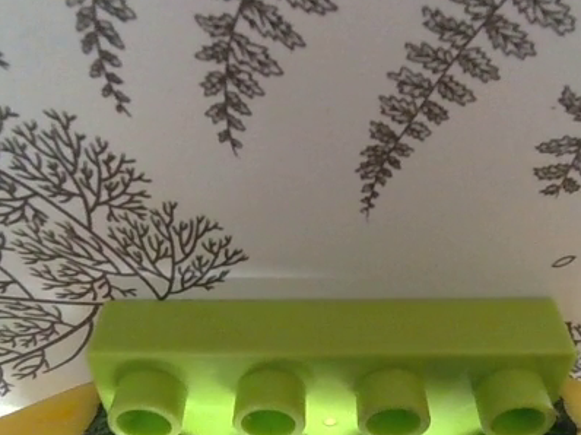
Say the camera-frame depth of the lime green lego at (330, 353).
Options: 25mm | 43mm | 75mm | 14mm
75mm
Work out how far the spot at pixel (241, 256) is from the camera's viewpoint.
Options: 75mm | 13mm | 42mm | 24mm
75mm
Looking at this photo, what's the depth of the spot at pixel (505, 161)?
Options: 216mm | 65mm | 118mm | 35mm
65mm
